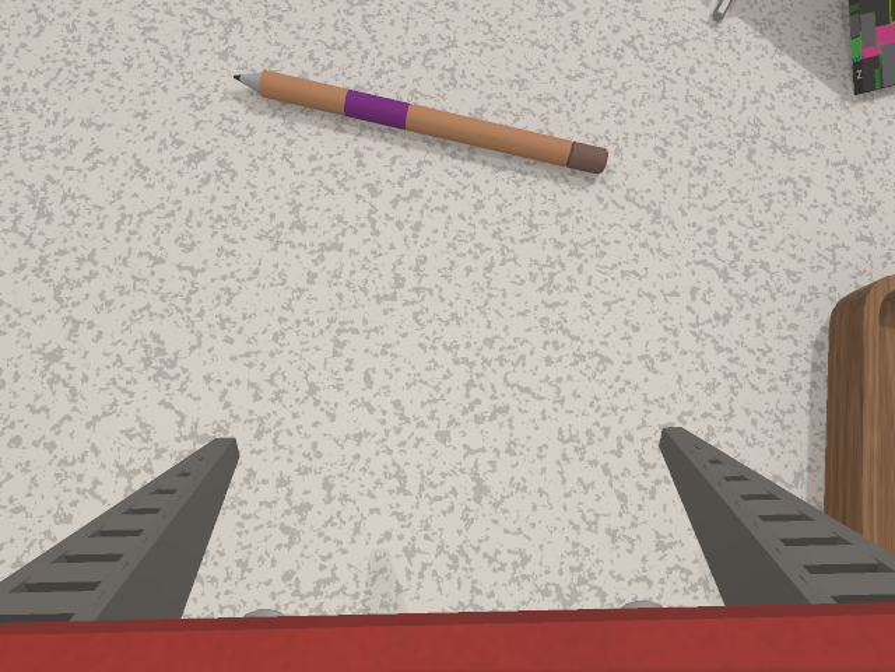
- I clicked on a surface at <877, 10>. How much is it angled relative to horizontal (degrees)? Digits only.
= 28
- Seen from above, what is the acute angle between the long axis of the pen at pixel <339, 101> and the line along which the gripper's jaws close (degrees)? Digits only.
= 14
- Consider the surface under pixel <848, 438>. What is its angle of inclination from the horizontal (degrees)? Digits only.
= 90
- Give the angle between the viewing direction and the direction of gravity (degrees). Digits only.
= 17
